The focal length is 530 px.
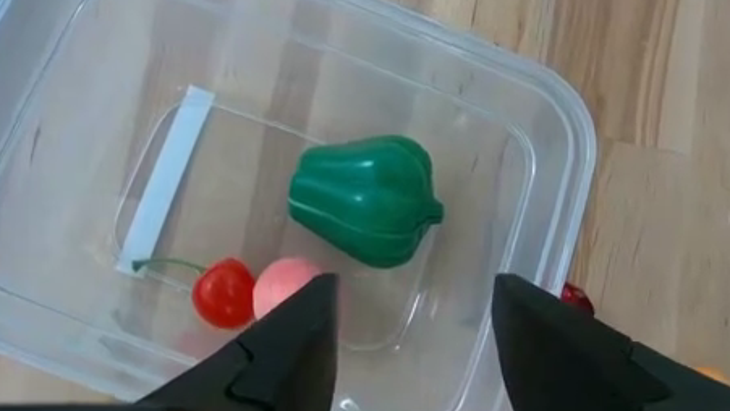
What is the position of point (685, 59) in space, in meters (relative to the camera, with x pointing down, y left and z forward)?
(-0.071, -0.155, 0.248)

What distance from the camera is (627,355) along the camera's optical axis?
6.9cm

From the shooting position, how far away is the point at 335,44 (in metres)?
0.23

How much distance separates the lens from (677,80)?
0.25 m

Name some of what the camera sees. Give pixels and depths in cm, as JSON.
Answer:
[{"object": "pink ball", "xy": [284, 279], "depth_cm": 19.2}, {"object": "green pepper", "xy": [366, 201], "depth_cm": 18.4}, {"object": "red cherry", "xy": [224, 292], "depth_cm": 19.8}]

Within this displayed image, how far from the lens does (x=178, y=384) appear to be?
0.06 meters

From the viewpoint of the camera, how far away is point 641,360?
0.07 meters

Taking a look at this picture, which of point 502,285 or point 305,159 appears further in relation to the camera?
point 305,159

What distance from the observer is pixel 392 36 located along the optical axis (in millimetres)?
162

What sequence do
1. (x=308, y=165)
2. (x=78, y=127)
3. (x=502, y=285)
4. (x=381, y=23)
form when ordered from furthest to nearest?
(x=78, y=127) → (x=308, y=165) → (x=381, y=23) → (x=502, y=285)

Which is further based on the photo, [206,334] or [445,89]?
[445,89]

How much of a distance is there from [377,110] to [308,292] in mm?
149

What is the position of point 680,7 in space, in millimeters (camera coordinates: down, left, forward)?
(-97, -155, 253)

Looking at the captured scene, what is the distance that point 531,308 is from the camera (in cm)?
8.7

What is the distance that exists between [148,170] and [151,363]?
0.256ft

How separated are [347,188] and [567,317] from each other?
0.371 feet

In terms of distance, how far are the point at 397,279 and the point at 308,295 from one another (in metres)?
0.13

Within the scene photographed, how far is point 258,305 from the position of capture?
196mm
